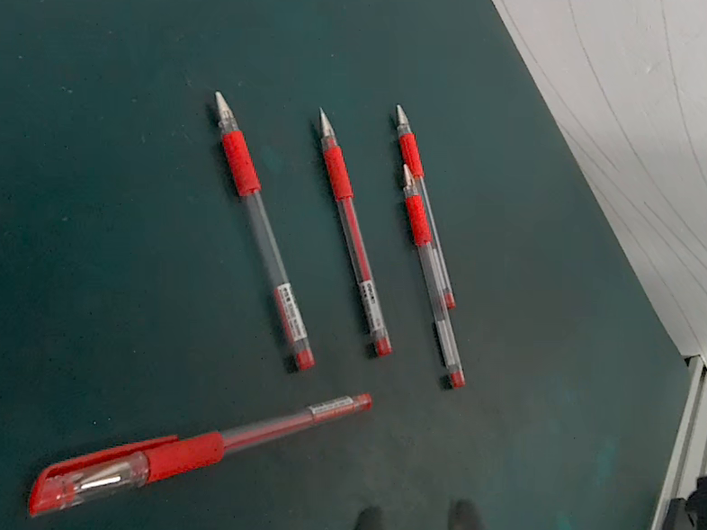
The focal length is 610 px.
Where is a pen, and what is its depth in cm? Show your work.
Position in the image: (331, 148)
Edge pixels: (322, 113), (383, 354)
Size in pixels = sqrt((383 - 322)^2 + (354 - 113)^2) = 249 px
Real size ≈ 13.4 cm
Depth = focal length * real size / size in pixels = 610 * 13.4 / 249 = 32.8 cm
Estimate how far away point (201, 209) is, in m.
0.276
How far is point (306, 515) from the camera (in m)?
0.256
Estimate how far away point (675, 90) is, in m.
0.608
